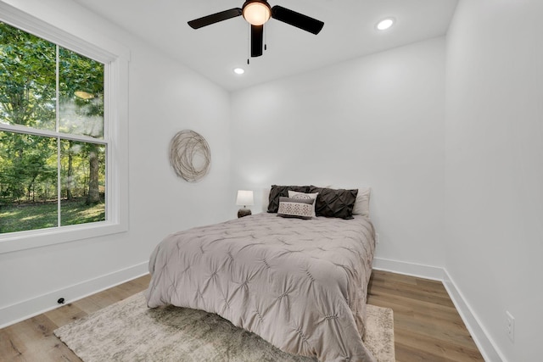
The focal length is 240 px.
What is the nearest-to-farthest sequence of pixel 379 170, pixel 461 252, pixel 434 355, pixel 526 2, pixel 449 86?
pixel 526 2 < pixel 434 355 < pixel 461 252 < pixel 449 86 < pixel 379 170

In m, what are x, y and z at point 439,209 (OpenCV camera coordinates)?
(1.94, 0.33, 2.75)

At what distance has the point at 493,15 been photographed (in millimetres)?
1494

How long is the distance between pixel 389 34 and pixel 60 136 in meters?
3.60

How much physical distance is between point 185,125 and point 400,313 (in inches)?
132

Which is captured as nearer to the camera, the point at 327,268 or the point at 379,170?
the point at 327,268

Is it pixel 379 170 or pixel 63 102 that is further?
pixel 379 170

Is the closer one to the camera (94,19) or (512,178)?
(512,178)

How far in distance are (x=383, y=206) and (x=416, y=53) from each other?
1908 mm

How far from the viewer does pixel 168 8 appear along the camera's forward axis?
234cm

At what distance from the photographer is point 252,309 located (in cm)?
145

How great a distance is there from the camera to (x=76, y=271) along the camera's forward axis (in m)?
2.26

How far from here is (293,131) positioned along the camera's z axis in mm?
3709

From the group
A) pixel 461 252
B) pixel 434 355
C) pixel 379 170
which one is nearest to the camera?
pixel 434 355

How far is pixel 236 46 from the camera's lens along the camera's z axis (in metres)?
2.98

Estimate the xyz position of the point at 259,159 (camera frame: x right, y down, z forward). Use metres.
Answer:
(-0.21, -0.36, 4.03)

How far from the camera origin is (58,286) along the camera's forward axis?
213 cm

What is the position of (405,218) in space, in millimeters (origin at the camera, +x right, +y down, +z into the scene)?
(1642, 459, 2908)

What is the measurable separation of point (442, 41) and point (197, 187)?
3.69m

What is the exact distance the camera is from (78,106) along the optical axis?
239 centimetres

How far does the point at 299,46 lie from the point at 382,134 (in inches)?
60.3

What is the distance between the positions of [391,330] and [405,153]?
2.01 m

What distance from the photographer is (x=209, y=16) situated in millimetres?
1861
